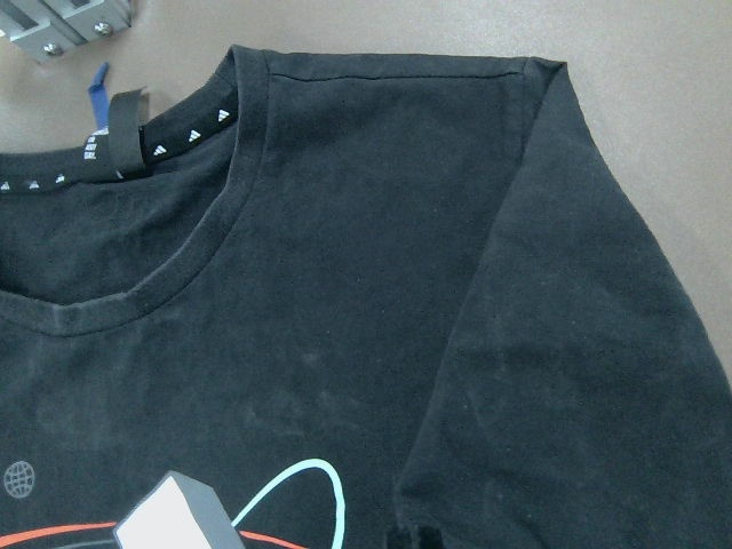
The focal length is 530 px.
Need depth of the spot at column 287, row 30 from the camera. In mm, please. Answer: Roughly 284 millimeters.
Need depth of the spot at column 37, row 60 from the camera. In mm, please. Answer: Roughly 306 millimeters.
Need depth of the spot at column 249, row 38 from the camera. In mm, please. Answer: Roughly 287 millimeters.
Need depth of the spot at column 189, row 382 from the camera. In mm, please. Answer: Roughly 249 millimeters.
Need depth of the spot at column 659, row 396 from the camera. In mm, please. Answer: Roughly 190 millimeters.
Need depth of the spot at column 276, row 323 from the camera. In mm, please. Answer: Roughly 246 millimeters.
